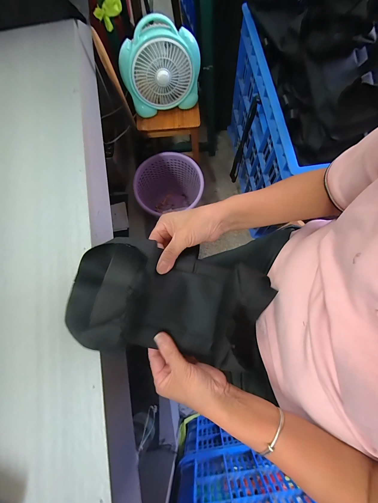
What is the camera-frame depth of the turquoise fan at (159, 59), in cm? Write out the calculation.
Opposite edges: (152, 13), (152, 117)
True size across the line of sight ≈ 32.5 cm
Size in pixels = 117 - 13 = 104 px
Focal length ≈ 240 px
Distance = focal length * true size / size in pixels = 240 * 32.5 / 104 = 75.0 cm
